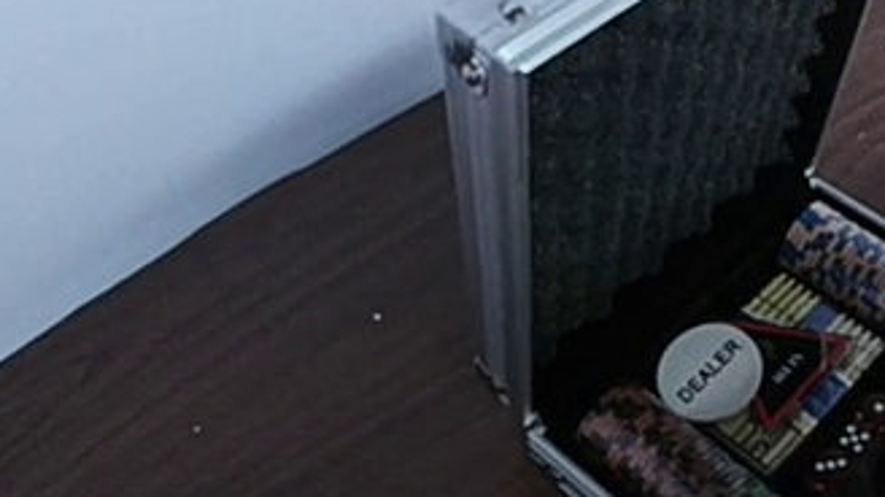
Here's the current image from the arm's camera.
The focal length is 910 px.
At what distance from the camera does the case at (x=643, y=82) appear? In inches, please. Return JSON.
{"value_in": 11.6}

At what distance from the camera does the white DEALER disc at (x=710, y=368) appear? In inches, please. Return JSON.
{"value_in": 15.3}

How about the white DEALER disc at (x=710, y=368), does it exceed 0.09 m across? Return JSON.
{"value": false}

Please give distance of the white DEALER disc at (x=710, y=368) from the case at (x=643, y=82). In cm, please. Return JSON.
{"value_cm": 14.4}

